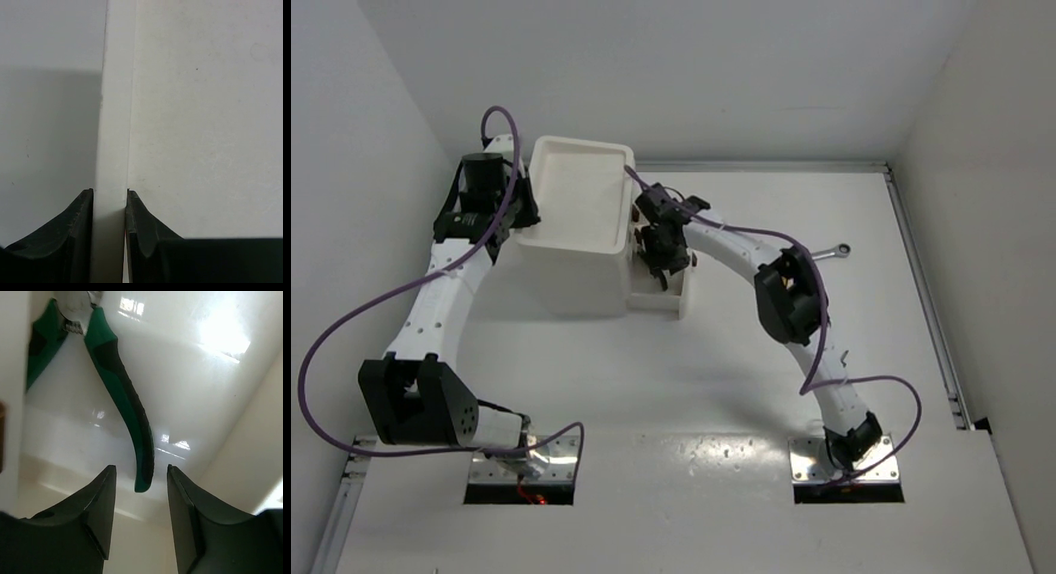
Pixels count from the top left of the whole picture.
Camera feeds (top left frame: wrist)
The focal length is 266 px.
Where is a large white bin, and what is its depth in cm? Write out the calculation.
Position in the image: (117, 101)
Opposite edges: (97, 161), (128, 163)
Apparent size = √((128 − 97)² + (163 − 161)²) = 31 px
Real size ≈ 1.4 cm
Depth = focal length × real size / apparent size = 266 × 1.4 / 31 = 12.0 cm
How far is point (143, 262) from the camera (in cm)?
3.2
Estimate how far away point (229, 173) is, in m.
0.162
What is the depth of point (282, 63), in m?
0.173
